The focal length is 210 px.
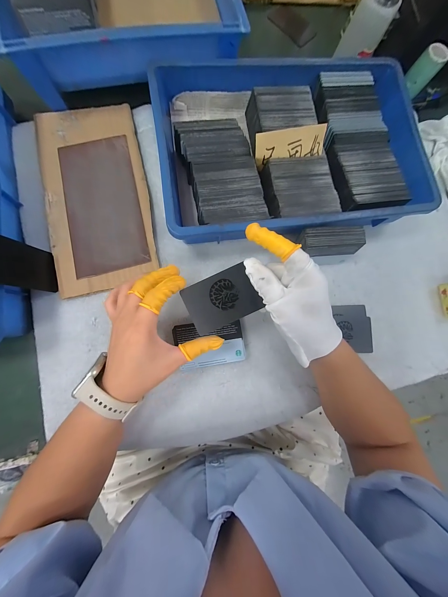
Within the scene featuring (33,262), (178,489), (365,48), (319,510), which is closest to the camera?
(319,510)

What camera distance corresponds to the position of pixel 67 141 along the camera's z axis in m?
0.305

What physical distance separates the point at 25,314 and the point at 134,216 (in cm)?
18.9

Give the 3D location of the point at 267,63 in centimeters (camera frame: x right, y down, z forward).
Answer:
(6.0, -32.5, 29.3)

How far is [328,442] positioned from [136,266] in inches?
17.97

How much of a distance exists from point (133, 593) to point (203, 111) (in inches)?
21.39

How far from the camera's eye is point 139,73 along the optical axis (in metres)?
0.293

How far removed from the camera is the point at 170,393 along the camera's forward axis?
0.929 ft

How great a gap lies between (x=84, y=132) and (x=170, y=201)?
0.648ft

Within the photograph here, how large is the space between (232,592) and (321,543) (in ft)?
0.269

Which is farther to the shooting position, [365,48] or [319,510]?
[365,48]

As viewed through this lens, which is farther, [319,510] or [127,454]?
[127,454]

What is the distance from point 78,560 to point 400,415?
1.177ft

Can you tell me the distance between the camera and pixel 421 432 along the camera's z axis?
1.071 meters

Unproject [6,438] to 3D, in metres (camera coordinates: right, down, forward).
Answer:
(-0.264, 0.170, 0.257)

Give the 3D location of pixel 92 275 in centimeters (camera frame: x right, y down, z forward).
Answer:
(-17.3, -3.1, 28.0)

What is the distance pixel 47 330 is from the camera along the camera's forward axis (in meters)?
0.276

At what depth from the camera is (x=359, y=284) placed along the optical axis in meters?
0.328

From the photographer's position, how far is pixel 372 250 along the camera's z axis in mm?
336

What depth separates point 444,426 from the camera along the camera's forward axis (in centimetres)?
105.1

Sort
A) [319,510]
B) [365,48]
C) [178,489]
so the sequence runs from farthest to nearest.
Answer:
[365,48] > [178,489] > [319,510]

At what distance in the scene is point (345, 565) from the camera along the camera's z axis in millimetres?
164
